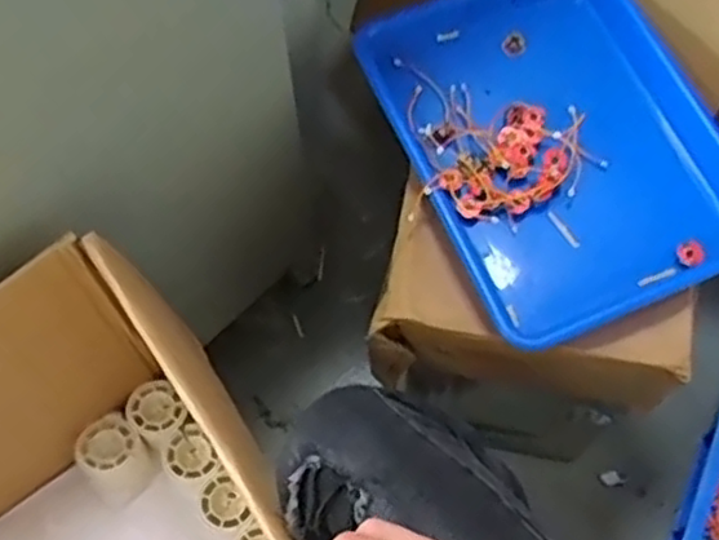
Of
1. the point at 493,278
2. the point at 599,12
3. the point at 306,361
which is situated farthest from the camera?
the point at 306,361

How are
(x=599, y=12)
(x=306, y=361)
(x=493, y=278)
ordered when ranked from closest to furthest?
(x=493, y=278) < (x=599, y=12) < (x=306, y=361)

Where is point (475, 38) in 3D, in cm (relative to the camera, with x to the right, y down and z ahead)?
(10.8, -20.7, 77.6)

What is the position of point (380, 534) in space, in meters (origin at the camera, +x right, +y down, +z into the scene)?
(0.009, 0.114, 0.336)

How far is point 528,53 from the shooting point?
0.76 m

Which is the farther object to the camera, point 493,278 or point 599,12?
point 599,12

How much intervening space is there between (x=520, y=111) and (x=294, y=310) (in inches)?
16.25

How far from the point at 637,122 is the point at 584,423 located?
0.35 metres

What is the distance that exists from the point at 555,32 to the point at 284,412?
0.50 meters

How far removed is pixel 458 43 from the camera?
2.556 feet

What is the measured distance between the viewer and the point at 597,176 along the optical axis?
0.71 metres

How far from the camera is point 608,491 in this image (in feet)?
2.96

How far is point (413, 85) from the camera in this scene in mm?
749

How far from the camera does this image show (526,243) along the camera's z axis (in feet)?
2.22

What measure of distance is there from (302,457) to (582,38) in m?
0.50

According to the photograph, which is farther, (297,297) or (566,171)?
(297,297)

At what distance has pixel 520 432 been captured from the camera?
0.91 metres

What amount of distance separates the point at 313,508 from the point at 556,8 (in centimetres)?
52.4

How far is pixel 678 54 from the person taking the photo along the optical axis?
30.64 inches

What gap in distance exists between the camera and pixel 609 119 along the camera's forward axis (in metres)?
0.73

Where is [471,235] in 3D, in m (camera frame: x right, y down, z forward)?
(0.094, -0.026, 0.676)

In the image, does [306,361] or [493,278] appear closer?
[493,278]

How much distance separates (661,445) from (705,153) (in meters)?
0.39
